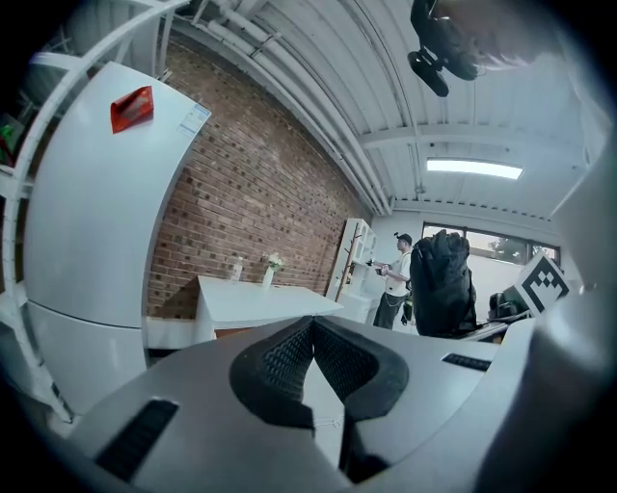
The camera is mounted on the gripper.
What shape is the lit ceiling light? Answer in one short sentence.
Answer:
The lit ceiling light is a long, thin rectangle.
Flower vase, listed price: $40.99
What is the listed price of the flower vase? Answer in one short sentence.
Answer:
The flower vase is listed at $40.99.
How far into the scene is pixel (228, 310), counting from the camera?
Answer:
0.643 m
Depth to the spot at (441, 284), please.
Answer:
0.135 m
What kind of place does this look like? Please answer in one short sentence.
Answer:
It looks like an indoor room with a white ceiling that has exposed beams and pipes.
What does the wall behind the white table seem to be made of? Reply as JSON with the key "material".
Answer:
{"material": "brick"}
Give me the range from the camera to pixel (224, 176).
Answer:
0.943 m
